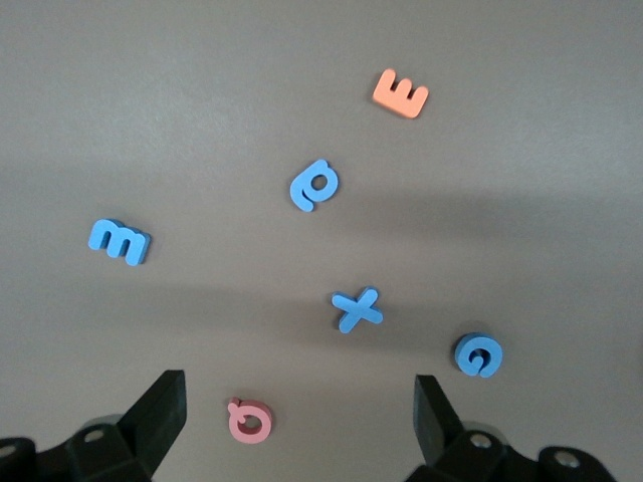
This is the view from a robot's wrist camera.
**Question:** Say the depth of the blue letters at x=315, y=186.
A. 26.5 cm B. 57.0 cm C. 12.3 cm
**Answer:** A. 26.5 cm

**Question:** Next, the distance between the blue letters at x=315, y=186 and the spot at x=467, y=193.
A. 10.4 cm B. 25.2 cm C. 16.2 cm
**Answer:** A. 10.4 cm

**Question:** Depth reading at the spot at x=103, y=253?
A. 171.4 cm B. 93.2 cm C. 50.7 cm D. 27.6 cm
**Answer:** D. 27.6 cm

